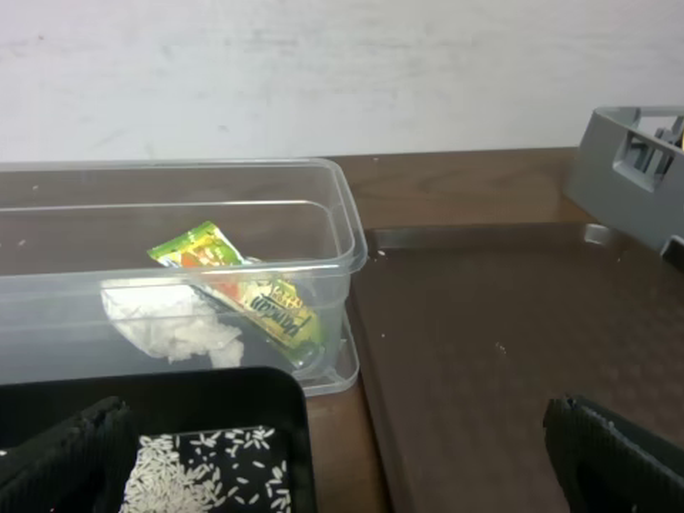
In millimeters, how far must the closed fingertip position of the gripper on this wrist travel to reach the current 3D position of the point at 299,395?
153

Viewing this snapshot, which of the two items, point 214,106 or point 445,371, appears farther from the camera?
point 214,106

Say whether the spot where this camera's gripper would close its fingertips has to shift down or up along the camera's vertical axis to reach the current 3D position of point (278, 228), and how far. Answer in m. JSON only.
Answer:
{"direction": "up", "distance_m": 0.055}

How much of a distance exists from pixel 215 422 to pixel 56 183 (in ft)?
0.655

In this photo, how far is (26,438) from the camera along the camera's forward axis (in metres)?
0.244

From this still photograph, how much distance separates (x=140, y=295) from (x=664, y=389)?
33.1 cm

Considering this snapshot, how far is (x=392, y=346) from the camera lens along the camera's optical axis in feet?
1.066

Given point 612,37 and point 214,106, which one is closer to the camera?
point 214,106

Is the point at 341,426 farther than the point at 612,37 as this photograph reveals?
No

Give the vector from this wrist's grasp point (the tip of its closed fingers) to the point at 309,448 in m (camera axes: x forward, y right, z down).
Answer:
(0.120, -0.013, 0.056)

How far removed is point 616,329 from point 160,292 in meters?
0.324

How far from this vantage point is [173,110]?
53.4 centimetres

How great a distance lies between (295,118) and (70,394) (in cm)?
42.1

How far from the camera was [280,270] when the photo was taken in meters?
0.233

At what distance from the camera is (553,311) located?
14.43 inches

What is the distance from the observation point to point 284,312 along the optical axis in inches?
10.02

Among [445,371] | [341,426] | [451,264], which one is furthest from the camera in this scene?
[451,264]

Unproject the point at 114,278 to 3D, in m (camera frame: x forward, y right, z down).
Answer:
(0.222, -0.110, 0.011)

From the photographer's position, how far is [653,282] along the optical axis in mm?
401

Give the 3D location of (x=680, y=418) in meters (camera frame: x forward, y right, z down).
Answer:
(0.286, 0.210, 0.101)

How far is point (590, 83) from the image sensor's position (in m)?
0.634

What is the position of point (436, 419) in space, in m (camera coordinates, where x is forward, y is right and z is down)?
(0.277, 0.057, 0.098)

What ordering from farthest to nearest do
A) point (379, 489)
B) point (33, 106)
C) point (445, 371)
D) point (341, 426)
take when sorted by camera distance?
1. point (33, 106)
2. point (445, 371)
3. point (341, 426)
4. point (379, 489)

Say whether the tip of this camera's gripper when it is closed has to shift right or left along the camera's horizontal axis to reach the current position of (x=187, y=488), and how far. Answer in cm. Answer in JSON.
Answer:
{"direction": "left", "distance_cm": 7.7}

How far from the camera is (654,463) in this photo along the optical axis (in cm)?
6.5

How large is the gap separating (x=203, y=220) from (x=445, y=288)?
0.658ft

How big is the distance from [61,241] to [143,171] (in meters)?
0.087
